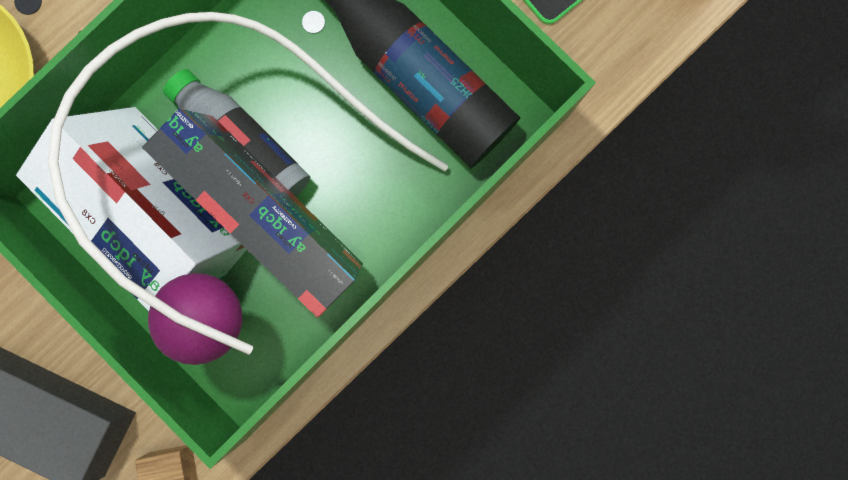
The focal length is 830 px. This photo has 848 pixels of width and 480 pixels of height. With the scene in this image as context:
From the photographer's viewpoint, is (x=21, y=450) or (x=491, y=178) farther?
(x=21, y=450)

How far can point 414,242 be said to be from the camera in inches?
28.53

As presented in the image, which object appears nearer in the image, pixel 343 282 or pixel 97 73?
pixel 343 282

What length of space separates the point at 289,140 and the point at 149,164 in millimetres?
126

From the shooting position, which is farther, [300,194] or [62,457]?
[300,194]

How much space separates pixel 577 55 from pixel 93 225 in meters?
0.433

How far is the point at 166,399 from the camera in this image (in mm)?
620

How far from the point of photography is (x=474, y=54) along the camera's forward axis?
2.418ft

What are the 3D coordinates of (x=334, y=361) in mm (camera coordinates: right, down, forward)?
(-78, 106, 720)

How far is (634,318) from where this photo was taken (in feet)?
4.424

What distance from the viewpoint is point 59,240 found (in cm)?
72.4

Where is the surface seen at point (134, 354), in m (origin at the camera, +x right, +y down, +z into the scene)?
(-0.225, 0.089, 0.644)

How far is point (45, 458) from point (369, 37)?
42.5cm

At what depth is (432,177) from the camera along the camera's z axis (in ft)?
2.391

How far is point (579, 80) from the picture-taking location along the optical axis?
623mm

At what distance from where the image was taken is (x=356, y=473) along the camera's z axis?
1329 millimetres

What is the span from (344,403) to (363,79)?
73.1 centimetres
